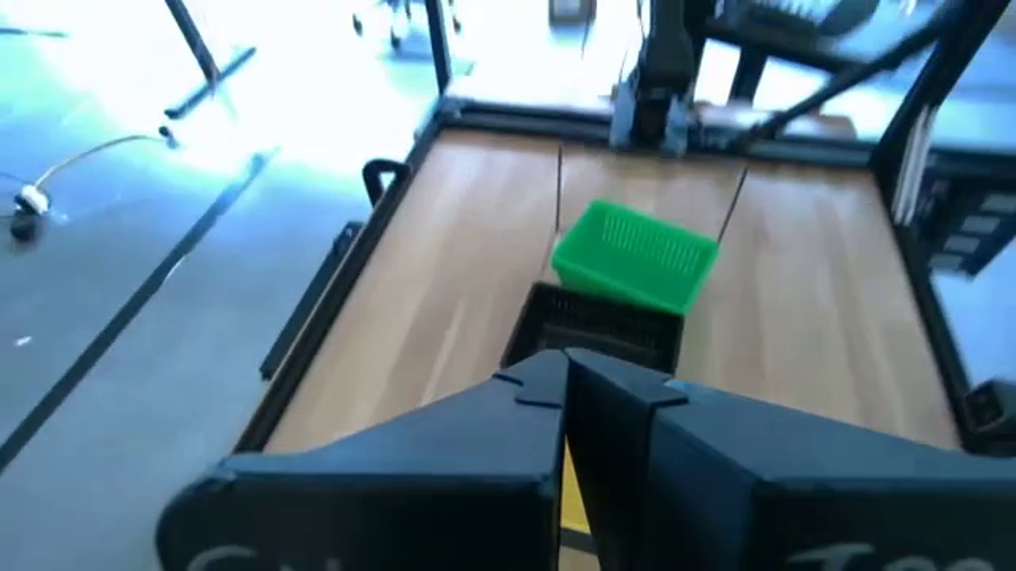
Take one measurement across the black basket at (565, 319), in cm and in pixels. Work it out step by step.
Actual span ≈ 16.9 cm
Edge pixels: (516, 324), (681, 331)
Apparent span = √((681 - 516)² + (331 - 324)²) = 165 px
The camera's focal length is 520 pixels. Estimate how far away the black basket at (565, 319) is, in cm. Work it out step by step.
Distance from the camera = focal length × actual span / apparent span = 520 × 16.9 / 165 = 53.3 cm
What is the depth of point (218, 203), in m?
1.888
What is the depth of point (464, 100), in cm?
88.5
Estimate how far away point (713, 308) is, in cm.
62.0
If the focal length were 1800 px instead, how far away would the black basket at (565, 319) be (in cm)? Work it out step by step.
Distance from the camera = focal length × actual span / apparent span = 1800 × 16.9 / 165 = 184.4 cm
